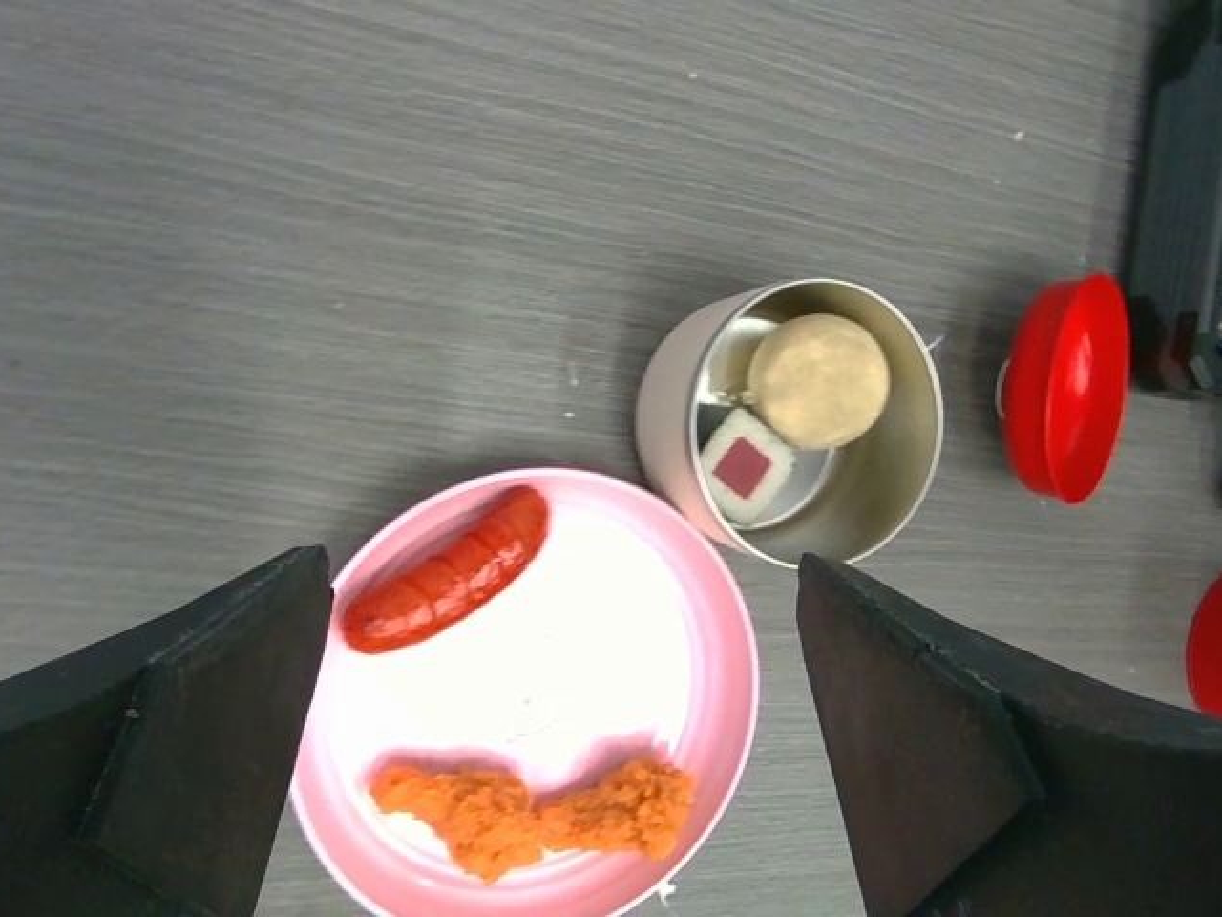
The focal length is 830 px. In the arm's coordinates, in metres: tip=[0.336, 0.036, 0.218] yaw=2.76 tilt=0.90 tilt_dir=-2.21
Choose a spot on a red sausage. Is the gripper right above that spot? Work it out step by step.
Red sausage: pixel (436, 593)
Going straight down, the gripper lands at: (427, 504)
Offset right in the image ≈ 0.004 m
Offset up in the image ≈ -0.034 m
Image right, in the arm's axes = (cos(yaw), sin(yaw)) = (cos(2.76), sin(2.76)) = (-0.928, 0.372)
Image up, in the arm's axes = (-sin(yaw), cos(yaw)) = (-0.372, -0.928)
Move = offset right × image right + offset up × image up = 0.004 × (-0.928, 0.372) + (-0.034) × (-0.372, -0.928) = (0.009, 0.033) m
Goal = tip + move = (0.336, 0.036) + (0.009, 0.033) = (0.345, 0.069) m
Distance to move = √(0.009² + 0.033²) = 0.034 m
Lined up (within 0.02 m)? 0.034 ≥ 0.02, so no
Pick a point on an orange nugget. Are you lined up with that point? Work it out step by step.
Orange nugget: pixel (470, 803)
Going straight down, the gripper lands at: (427, 504)
Offset right in the image ≈ 0.017 m
Offset up in the image ≈ -0.118 m
Image right, in the arm's axes = (cos(yaw), sin(yaw)) = (cos(2.76), sin(2.76)) = (-0.928, 0.372)
Image up, in the arm's axes = (-sin(yaw), cos(yaw)) = (-0.372, -0.928)
Move = offset right × image right + offset up × image up = 0.017 × (-0.928, 0.372) + (-0.118) × (-0.372, -0.928) = (0.028, 0.116) m
Goal = tip + move = (0.336, 0.036) + (0.028, 0.116) = (0.364, 0.152) m
Distance to move = √(0.028² + 0.116²) = 0.119 m
Lined up (within 0.02 m)? 0.119 ≥ 0.02, so no
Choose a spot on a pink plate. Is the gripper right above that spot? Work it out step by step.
Pink plate: pixel (600, 669)
Going straight down, the gripper lands at: (427, 504)
Offset right in the image ≈ 0.080 m
Offset up in the image ≈ -0.076 m
Image right, in the arm's axes = (cos(yaw), sin(yaw)) = (cos(2.76), sin(2.76)) = (-0.928, 0.372)
Image up, in the arm's axes = (-sin(yaw), cos(yaw)) = (-0.372, -0.928)
Move = offset right × image right + offset up × image up = 0.080 × (-0.928, 0.372) + (-0.076) × (-0.372, -0.928) = (-0.046, 0.100) m
Goal = tip + move = (0.336, 0.036) + (-0.046, 0.100) = (0.290, 0.136) m
Distance to move = √((-0.046)² + 0.100²) = 0.110 m
Lined up (within 0.02 m)? 0.110 ≥ 0.02, so no
